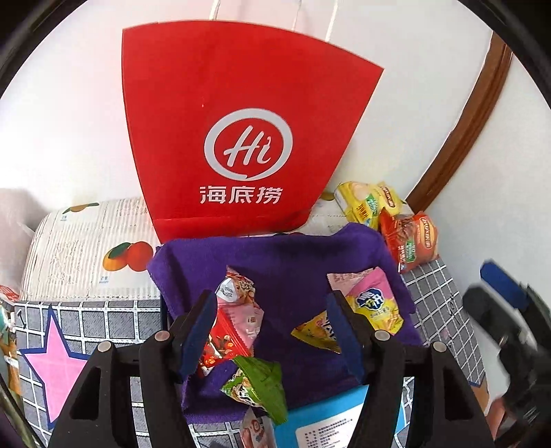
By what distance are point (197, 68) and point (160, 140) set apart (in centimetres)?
7.1

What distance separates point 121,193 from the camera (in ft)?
0.962

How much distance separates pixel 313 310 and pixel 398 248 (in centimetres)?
18.8

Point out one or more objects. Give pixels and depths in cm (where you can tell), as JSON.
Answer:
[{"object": "purple cloth", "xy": [293, 262], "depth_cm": 29.5}, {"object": "white wall", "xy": [69, 103]}, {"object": "pink star", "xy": [57, 365]}]

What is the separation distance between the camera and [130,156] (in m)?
0.253

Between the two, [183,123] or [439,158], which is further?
[439,158]

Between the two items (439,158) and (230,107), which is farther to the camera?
(439,158)

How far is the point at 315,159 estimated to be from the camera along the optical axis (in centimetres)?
21.6

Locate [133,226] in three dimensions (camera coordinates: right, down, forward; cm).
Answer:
(-21.3, -1.9, 27.8)

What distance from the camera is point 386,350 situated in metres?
0.063

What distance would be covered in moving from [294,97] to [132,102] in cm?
13.4

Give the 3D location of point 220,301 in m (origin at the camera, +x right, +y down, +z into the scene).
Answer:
(-0.052, 0.064, 0.208)

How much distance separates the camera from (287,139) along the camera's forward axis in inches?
7.29

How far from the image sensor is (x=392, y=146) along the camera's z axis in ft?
1.265

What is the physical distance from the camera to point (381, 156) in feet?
1.326

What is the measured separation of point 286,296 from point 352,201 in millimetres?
223

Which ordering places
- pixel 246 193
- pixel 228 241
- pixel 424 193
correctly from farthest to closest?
1. pixel 424 193
2. pixel 228 241
3. pixel 246 193

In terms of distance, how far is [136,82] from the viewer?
0.328ft
